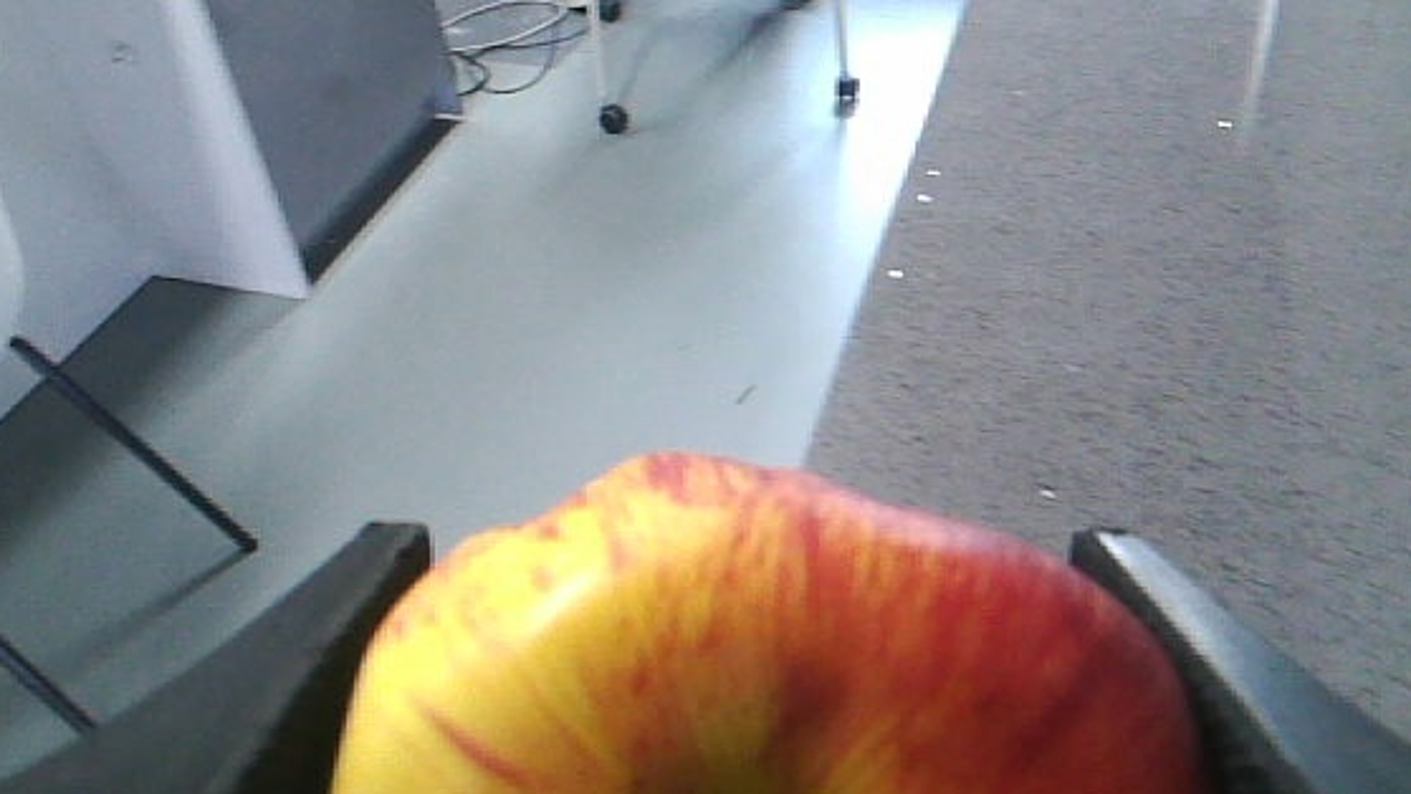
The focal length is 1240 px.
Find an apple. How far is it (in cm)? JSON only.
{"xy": [721, 704], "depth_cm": 8.6}
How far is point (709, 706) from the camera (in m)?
0.09
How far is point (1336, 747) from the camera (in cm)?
8.4
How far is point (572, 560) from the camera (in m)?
0.09
